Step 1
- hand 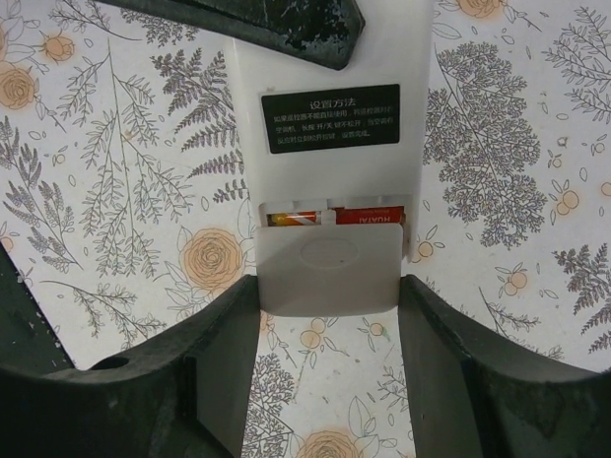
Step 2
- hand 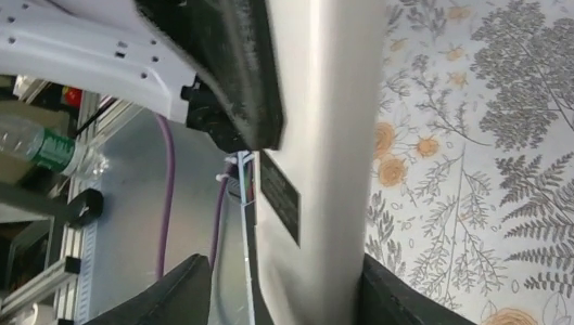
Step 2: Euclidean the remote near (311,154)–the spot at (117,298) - 63 cm.
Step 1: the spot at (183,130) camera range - 28 cm.
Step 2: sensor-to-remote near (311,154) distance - 11 cm.
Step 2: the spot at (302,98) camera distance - 10 cm.
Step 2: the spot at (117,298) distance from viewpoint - 65 cm.
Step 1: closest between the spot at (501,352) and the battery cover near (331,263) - The spot at (501,352).
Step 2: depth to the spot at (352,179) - 11 cm.
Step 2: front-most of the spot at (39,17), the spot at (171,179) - The spot at (39,17).
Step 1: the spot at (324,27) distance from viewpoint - 9 cm.
